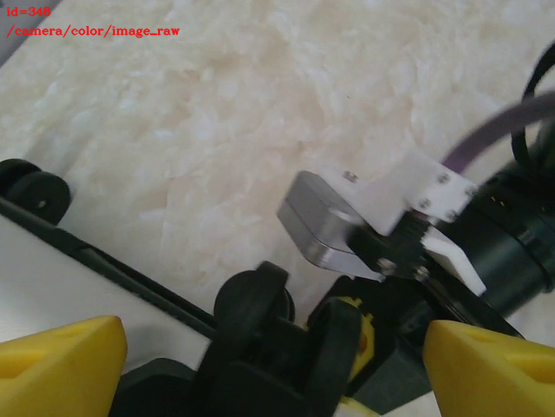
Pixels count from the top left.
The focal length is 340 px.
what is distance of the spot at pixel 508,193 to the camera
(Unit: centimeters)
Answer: 16.5
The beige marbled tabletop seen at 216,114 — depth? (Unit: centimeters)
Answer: 34.8
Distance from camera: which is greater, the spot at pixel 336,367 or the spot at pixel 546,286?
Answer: spot at pixel 546,286
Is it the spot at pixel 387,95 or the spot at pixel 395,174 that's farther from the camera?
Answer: spot at pixel 387,95
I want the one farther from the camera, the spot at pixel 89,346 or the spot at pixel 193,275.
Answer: spot at pixel 193,275
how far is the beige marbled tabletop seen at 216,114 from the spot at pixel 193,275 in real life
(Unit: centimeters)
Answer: 16.2
